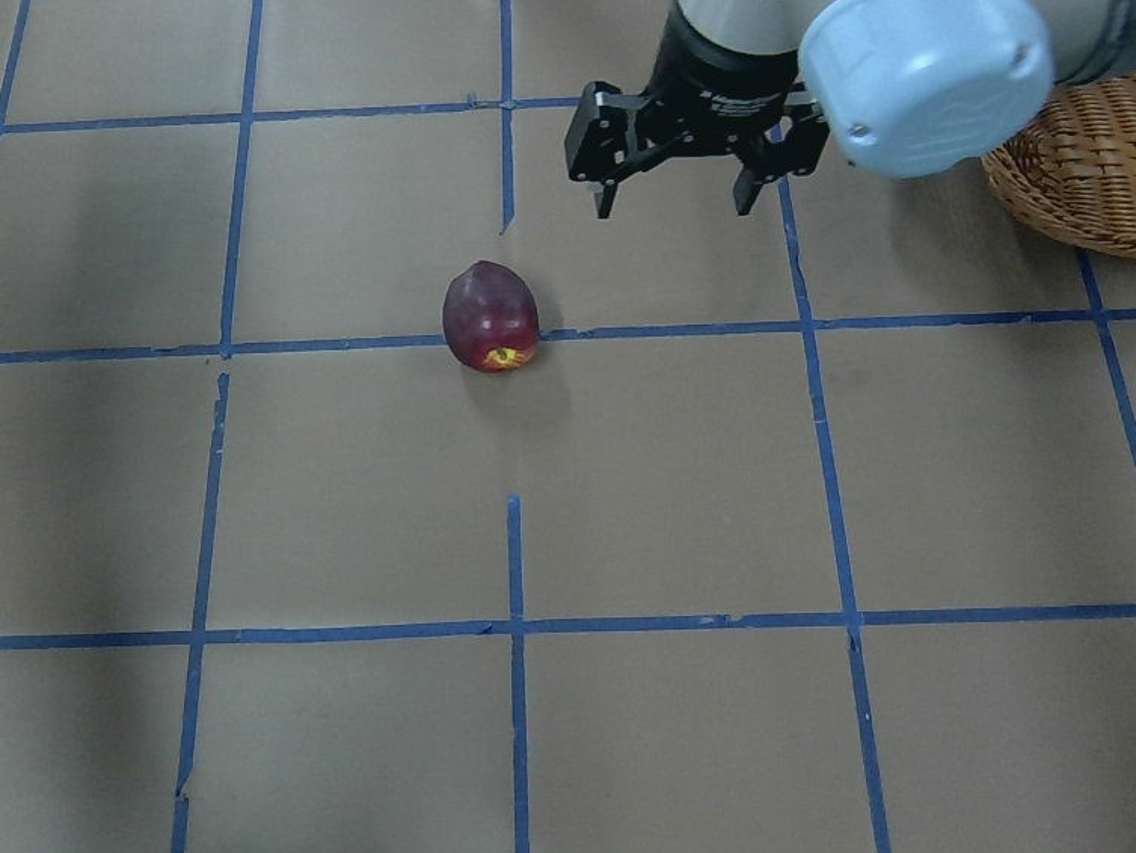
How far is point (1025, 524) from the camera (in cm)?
79.8
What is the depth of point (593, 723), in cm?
75.3
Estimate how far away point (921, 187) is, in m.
0.919
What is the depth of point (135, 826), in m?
0.742
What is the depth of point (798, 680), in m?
0.760
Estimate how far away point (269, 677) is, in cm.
77.7
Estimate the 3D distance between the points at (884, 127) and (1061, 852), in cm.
59.0
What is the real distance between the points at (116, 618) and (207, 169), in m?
0.410
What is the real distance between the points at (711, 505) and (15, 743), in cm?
54.6
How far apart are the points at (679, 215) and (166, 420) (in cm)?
47.0
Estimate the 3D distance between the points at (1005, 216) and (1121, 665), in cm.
37.2
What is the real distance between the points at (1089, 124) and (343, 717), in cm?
79.4
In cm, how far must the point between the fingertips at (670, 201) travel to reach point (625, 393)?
21.9
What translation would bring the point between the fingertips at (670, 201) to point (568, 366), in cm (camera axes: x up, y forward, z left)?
-10.9, 18.6, 5.2
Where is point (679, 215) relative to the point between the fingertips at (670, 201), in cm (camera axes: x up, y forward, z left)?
2.2, 23.6, -4.9
